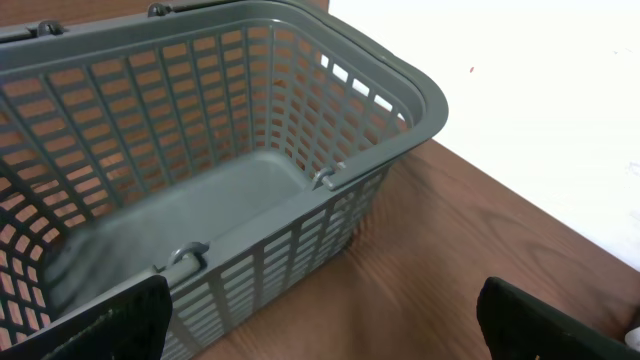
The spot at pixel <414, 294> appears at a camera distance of 46 centimetres.
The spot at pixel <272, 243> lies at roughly 25 centimetres from the camera.
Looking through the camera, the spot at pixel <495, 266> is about 51 centimetres away.
